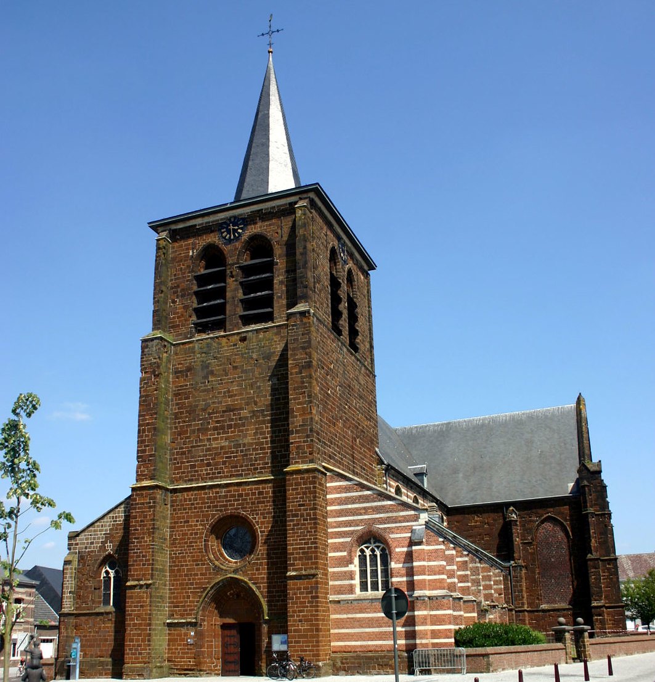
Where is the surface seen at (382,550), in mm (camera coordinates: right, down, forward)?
(1589, 6061, 22219)

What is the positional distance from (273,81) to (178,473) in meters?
16.2

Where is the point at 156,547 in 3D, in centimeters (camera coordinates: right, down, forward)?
(-521, 629, 2339)

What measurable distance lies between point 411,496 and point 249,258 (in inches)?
552

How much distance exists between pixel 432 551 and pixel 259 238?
12.1m

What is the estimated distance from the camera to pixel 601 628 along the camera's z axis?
113 feet

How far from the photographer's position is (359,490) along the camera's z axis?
22.7 m

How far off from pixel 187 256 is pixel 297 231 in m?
4.45

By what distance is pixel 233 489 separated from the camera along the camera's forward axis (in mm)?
23703

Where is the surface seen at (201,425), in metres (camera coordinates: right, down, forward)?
(-4.08, 2.73, 24.91)

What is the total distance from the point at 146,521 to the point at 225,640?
4.30 m

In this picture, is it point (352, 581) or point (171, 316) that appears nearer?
point (352, 581)

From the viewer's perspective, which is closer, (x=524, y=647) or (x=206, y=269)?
(x=524, y=647)

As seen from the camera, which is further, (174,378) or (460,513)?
(460,513)

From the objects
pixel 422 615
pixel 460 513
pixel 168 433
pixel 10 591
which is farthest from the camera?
pixel 460 513

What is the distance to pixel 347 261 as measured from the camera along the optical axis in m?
29.7

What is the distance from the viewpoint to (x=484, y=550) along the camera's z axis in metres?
39.0

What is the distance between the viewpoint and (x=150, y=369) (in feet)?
83.8

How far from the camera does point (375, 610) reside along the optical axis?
2167 cm

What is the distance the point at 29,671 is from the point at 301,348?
40.3 feet

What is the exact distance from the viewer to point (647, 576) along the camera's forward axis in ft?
178

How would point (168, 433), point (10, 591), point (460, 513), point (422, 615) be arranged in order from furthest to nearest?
point (460, 513)
point (168, 433)
point (422, 615)
point (10, 591)

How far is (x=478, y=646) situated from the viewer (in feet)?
72.3
